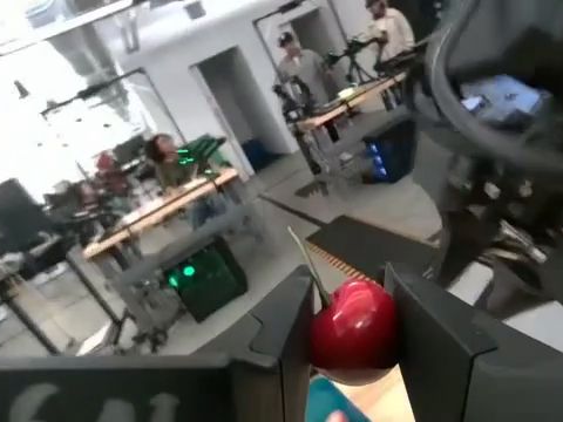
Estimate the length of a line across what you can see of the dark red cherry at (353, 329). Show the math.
Real size: about 2.5 cm
Opposite edges: (353, 279), (353, 385)
Size in pixels = 385 - 279 = 106 px
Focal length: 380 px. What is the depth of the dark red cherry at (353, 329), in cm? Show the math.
Distance from the camera = focal length * real size / size in pixels = 380 * 2.5 / 106 = 9.0 cm
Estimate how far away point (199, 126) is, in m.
4.984
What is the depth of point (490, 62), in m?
0.180
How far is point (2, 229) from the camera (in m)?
2.532
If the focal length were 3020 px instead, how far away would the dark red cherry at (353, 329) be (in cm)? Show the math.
Distance from the camera = focal length * real size / size in pixels = 3020 * 2.5 / 106 = 71.2 cm
